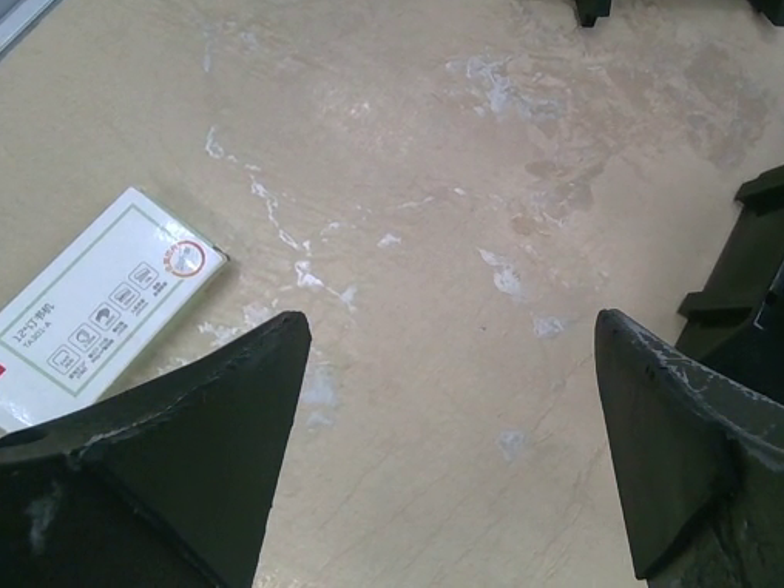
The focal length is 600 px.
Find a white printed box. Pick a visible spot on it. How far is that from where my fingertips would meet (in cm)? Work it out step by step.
Where the fingertips would meet: pixel (449, 324), depth ≈ 14.8 cm
White printed box: pixel (62, 341), depth ≈ 26.1 cm
Forward = object depth − fingertip depth = 26.1 − 14.8 = 11.3 cm
Right of the fingertips ≈ -17.7 cm
Down from the fingertips ≈ 2.7 cm
Straight-line distance = √(forward² + right² + down²) = √(11.3² + (-17.7)² + 2.7²) = 21.2 cm
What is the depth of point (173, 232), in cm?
28.0
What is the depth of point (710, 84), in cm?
42.0
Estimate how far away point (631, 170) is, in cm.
39.1
